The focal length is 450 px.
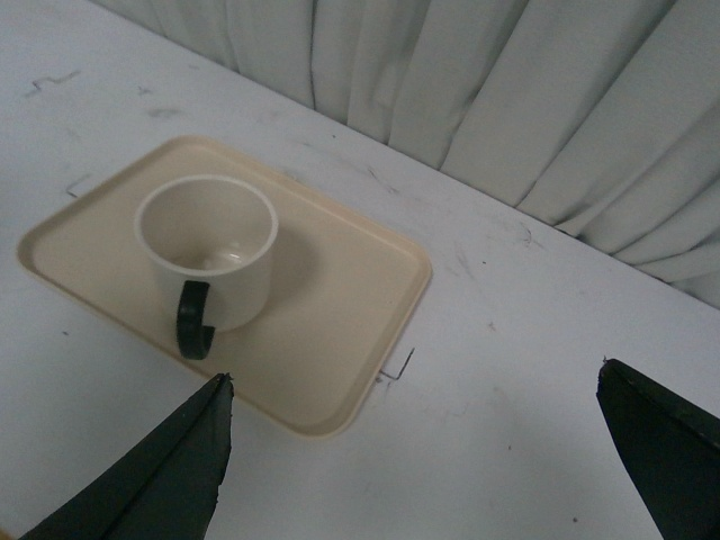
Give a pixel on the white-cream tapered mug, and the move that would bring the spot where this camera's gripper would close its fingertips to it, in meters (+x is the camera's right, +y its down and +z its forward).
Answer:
(207,253), offset (-0.145, -0.042, 0.301)

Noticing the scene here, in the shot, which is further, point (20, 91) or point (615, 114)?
point (20, 91)

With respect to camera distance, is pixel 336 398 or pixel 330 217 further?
pixel 330 217

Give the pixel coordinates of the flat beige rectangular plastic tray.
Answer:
(338, 361)

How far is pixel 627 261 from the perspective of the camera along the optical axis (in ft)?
1.711

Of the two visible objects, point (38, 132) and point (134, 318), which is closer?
point (134, 318)

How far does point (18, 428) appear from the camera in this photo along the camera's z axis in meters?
0.291

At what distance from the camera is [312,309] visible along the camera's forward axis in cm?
39.2

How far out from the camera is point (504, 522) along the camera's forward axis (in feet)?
1.052

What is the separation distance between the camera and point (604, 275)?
50.6 centimetres

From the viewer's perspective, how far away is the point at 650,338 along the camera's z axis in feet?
1.515

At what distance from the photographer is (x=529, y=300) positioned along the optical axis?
45.8cm

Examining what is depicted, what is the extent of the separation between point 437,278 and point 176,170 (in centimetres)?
28.9

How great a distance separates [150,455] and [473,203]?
1.652ft

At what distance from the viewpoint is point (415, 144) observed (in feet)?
1.772

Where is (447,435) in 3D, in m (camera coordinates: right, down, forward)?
(0.068, 0.126, 0.351)

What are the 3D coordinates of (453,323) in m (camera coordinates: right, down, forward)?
(0.087, 0.045, 0.420)

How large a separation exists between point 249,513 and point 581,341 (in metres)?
0.338

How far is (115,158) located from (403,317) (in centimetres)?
33.5
